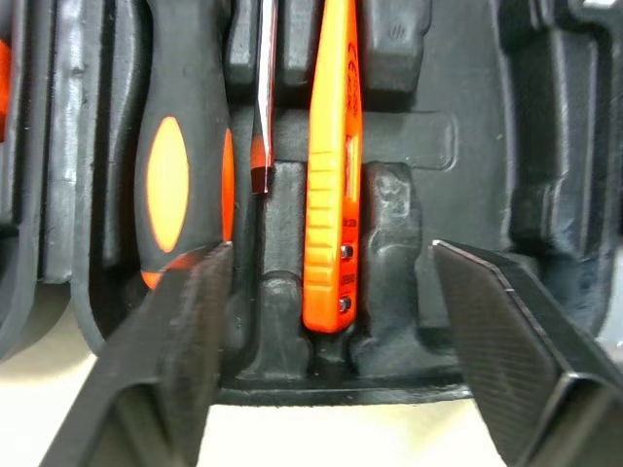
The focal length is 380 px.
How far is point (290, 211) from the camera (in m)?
0.112
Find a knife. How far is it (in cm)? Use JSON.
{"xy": [329, 196], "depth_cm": 10.6}
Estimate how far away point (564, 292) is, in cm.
11.6
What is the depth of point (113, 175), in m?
0.102
